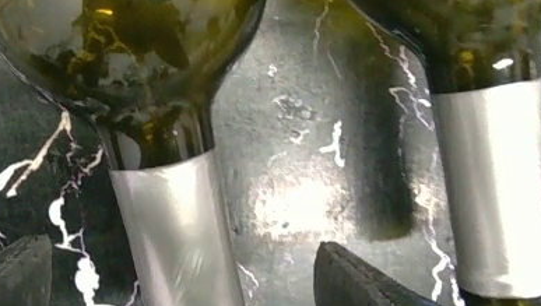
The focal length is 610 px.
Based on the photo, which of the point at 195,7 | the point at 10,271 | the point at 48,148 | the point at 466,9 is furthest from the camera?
the point at 48,148

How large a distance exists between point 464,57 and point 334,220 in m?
0.083

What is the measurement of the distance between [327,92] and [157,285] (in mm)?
98

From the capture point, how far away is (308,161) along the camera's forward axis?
221mm

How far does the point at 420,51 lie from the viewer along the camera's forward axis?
0.172 m

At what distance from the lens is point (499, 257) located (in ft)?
0.567

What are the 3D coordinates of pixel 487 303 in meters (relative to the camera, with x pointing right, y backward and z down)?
(0.060, -0.177, 0.043)

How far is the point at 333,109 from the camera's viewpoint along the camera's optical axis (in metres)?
0.220

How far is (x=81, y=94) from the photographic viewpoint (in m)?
0.139

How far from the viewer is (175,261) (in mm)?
152

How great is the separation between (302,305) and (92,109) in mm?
121

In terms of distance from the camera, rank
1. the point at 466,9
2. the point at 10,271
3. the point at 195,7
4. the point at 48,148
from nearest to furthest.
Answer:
1. the point at 10,271
2. the point at 195,7
3. the point at 466,9
4. the point at 48,148

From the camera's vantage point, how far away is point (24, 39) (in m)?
0.132

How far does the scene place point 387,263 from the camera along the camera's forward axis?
233 millimetres

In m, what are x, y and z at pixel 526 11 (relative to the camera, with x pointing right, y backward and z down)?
(0.062, -0.160, -0.034)

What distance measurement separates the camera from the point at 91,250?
0.686 ft

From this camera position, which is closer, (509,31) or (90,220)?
(509,31)

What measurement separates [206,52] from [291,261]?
106 millimetres

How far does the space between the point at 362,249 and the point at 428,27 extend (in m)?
0.096

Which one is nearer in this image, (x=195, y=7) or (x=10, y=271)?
(x=10, y=271)

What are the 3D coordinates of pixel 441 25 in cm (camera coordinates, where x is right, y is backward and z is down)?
(4.2, -16.1, -3.2)

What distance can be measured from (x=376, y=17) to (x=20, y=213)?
5.24 inches

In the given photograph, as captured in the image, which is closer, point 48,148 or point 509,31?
point 509,31
